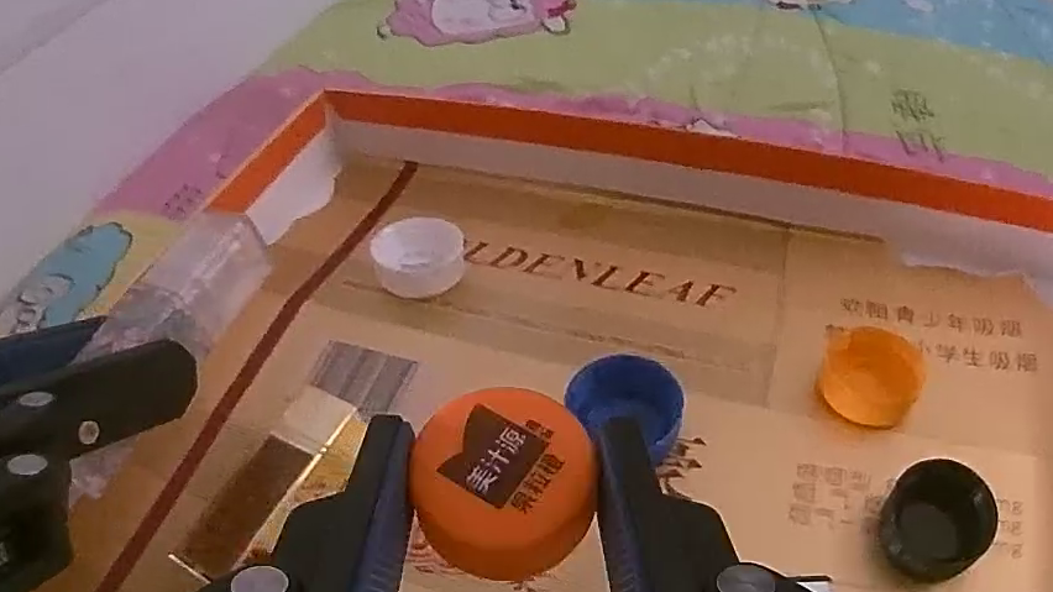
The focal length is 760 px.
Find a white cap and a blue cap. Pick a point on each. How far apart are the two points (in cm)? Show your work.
White cap: pixel (415, 253), depth ≈ 24.8 cm
Blue cap: pixel (625, 394), depth ≈ 19.7 cm
Offset across the image ≈ 7.1 cm
Depth offset = 24.8 − 19.7 = 5.1 cm
Total distance = √(offset across the image² + depth offset²) = √(7.1² + 5.1²) = 8.7 cm
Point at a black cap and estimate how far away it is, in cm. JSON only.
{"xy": [938, 518], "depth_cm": 15.9}
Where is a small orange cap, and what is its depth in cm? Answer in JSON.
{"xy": [869, 377], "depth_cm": 19.6}
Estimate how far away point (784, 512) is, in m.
0.175
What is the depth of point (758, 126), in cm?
31.6
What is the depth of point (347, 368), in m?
0.222
